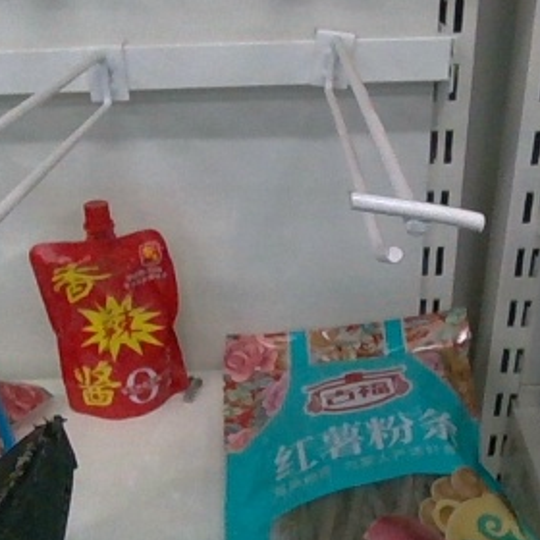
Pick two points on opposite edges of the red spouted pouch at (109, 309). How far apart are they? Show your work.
Actual size ≈ 9.3 cm
Edge pixels: (51, 325), (176, 291)
Size in the image = √((176 − 51)² + (325 − 291)²) = 130 px
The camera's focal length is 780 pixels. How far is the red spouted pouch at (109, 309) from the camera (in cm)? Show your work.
Distance from the camera = focal length × actual size / size in the image = 780 × 9.3 / 130 = 55.8 cm
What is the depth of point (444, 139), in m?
0.581
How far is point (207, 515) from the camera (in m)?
0.516
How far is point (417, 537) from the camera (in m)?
0.435
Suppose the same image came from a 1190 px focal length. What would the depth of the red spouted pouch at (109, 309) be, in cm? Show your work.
Distance from the camera = focal length × actual size / size in the image = 1190 × 9.3 / 130 = 85.1 cm
